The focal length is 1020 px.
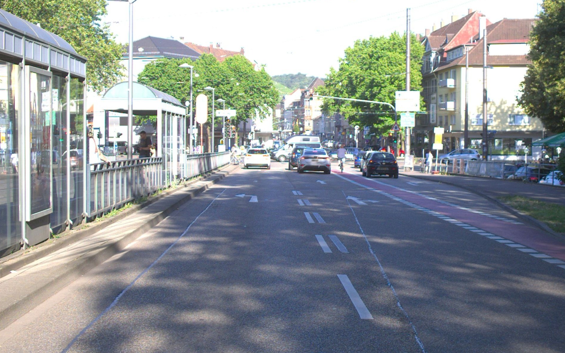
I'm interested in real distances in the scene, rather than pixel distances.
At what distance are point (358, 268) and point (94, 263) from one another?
10.9 feet

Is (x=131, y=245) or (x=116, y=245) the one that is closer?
(x=116, y=245)

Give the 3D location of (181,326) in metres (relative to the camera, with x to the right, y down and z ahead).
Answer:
(-0.87, 1.28, 8.72)

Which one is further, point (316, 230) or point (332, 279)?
point (316, 230)

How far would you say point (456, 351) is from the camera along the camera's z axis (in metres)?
7.86

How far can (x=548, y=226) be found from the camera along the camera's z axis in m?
20.7

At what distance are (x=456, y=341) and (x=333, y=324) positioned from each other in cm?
121

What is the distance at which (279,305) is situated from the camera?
32.5 ft

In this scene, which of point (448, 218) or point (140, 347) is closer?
point (140, 347)

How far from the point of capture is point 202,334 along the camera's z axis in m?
8.41

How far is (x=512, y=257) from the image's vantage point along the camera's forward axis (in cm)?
1472

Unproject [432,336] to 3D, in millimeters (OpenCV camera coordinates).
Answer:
(1242, 1316, 8415)

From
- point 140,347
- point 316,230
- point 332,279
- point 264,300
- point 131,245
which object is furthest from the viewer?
point 316,230

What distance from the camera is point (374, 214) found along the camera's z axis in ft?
75.3

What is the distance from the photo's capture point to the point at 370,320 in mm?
9080

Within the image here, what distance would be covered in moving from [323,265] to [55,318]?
501 centimetres

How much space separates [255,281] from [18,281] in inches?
106

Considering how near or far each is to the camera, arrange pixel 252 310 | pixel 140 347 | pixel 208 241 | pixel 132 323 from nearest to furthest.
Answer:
pixel 140 347 → pixel 132 323 → pixel 252 310 → pixel 208 241

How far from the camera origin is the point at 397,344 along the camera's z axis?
318 inches

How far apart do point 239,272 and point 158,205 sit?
33.7ft

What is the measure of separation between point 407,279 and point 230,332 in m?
4.22

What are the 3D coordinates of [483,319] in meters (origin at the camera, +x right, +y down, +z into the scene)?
(1.81, 1.28, 9.18)

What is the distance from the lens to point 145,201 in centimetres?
2207
